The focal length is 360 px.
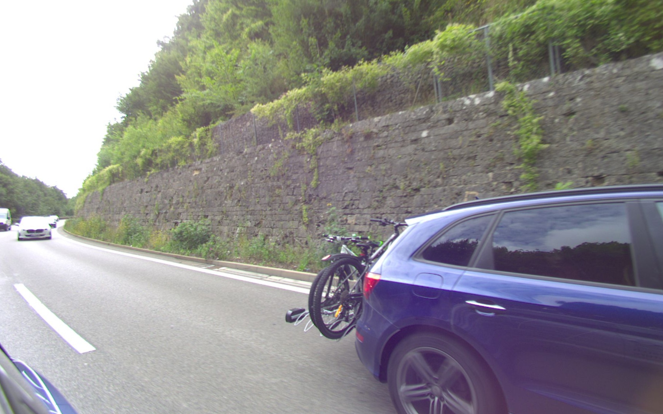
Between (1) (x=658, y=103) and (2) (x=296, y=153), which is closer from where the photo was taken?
(1) (x=658, y=103)

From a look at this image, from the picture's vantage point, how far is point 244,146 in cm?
1475

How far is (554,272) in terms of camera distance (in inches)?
129

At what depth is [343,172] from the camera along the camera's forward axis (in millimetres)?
9582

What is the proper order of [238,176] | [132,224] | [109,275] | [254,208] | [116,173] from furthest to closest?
[116,173]
[132,224]
[238,176]
[254,208]
[109,275]

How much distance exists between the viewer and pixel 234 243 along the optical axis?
11.3 meters

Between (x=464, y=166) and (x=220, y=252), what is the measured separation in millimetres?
7831

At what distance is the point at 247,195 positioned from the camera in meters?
12.5

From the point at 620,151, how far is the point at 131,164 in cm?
2626

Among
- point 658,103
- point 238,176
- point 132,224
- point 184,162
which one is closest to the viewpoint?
point 658,103

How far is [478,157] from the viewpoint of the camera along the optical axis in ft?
23.5

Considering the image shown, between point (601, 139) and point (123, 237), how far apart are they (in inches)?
797

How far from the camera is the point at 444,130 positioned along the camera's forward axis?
7.83 meters

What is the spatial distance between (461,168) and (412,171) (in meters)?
1.15

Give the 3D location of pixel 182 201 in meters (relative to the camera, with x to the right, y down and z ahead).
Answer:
(-6.64, -0.23, 16.19)

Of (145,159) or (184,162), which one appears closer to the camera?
(184,162)

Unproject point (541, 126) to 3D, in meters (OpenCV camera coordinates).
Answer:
(3.72, -1.39, 6.42)

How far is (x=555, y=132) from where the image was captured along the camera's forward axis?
20.9ft

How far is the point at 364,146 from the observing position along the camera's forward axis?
9.34 m

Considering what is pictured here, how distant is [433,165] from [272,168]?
19.0ft

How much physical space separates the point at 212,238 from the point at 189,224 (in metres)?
4.05

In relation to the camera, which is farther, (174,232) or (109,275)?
(174,232)

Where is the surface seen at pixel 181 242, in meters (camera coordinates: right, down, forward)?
(-5.82, 1.31, 13.99)
